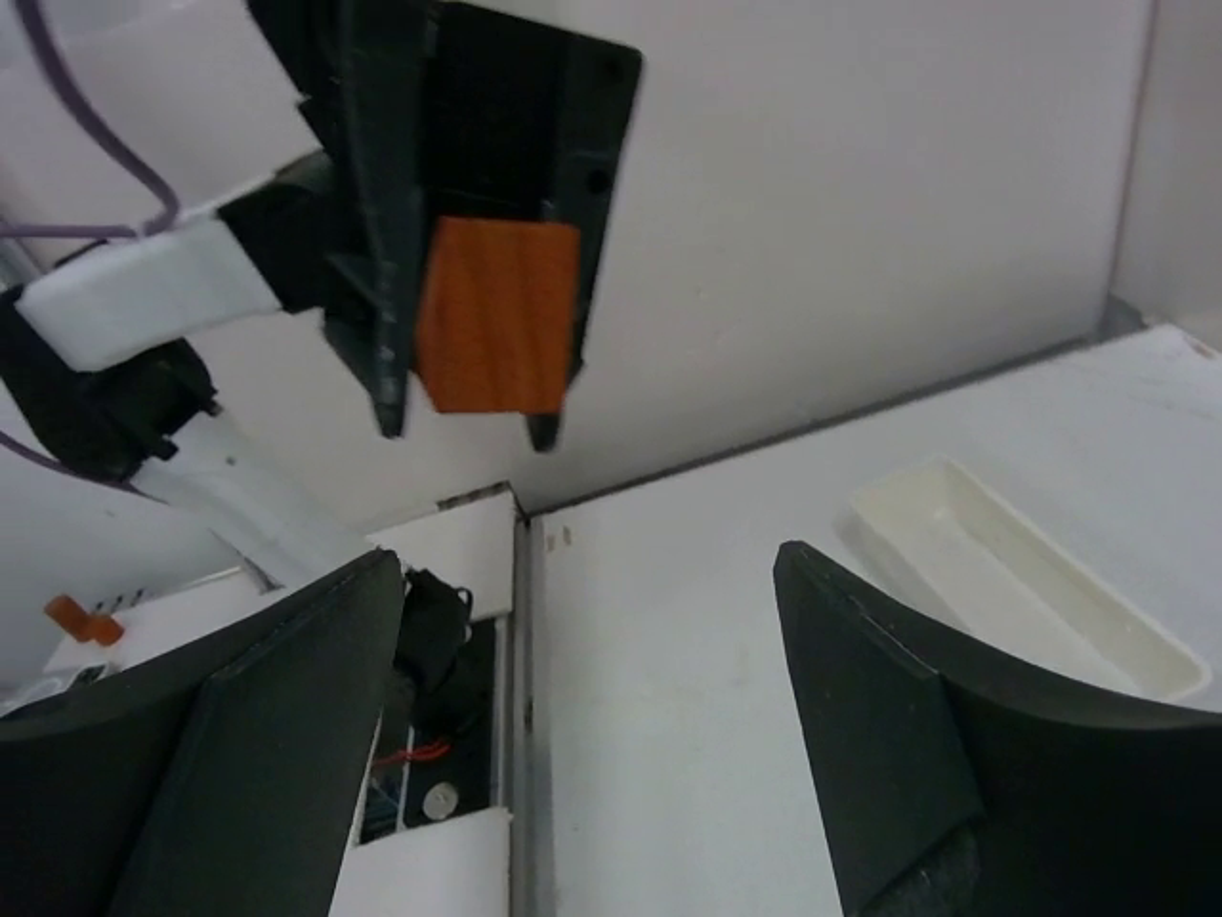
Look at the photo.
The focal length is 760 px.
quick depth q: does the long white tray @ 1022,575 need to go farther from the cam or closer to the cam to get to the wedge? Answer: Closer.
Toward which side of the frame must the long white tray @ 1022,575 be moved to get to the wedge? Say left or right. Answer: Left.
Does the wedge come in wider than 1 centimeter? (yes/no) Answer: Yes.
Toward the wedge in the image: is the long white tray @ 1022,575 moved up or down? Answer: Up.
